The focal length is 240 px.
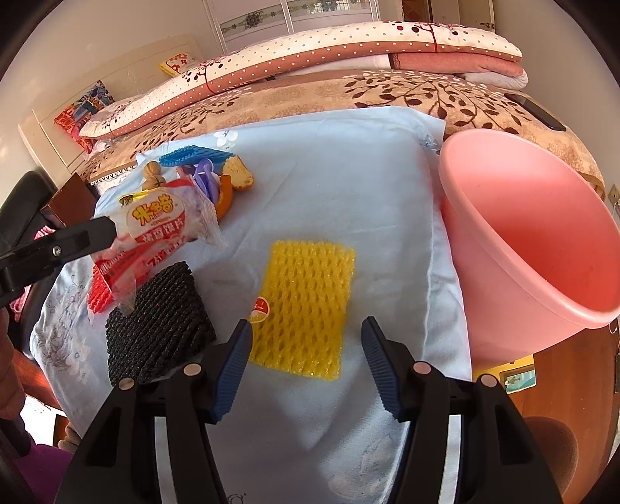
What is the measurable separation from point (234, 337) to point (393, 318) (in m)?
0.08

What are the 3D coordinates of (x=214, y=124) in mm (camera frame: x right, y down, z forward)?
(-189, -282, 399)

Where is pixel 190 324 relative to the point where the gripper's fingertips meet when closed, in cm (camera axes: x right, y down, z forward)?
(-7.2, 0.1, 0.0)

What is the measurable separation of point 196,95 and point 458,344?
0.83 m

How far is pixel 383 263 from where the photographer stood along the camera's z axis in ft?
0.49

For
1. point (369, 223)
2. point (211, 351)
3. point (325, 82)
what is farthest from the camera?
point (325, 82)

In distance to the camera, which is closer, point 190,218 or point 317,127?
point 190,218

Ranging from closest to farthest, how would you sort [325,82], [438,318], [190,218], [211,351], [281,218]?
[211,351] < [438,318] < [190,218] < [281,218] < [325,82]

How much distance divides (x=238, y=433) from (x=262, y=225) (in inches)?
6.09

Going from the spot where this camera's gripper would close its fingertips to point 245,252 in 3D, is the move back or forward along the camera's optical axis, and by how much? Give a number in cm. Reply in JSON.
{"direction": "forward", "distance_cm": 5.1}

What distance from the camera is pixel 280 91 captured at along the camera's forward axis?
0.40 m

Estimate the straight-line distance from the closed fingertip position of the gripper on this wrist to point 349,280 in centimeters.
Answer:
3.5

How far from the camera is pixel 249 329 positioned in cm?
11.3

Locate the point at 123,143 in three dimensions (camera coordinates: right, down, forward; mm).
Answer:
(-694, -451, 613)

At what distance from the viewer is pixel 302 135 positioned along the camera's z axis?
0.27 meters

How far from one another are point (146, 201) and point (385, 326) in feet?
0.52

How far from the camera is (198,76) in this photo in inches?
19.46

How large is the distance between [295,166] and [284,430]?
0.765 ft

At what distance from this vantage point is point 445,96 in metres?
0.28

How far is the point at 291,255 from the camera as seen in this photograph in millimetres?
150

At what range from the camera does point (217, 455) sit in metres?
0.09

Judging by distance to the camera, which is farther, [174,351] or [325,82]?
[325,82]

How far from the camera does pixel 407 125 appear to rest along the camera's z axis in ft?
0.79

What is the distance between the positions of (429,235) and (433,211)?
24mm

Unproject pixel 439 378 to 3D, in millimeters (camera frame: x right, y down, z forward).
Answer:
(46, 40, 67)

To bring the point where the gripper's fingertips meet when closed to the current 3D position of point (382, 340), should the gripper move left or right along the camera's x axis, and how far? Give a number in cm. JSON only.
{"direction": "right", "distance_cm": 3.1}

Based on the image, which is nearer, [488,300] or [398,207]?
[488,300]
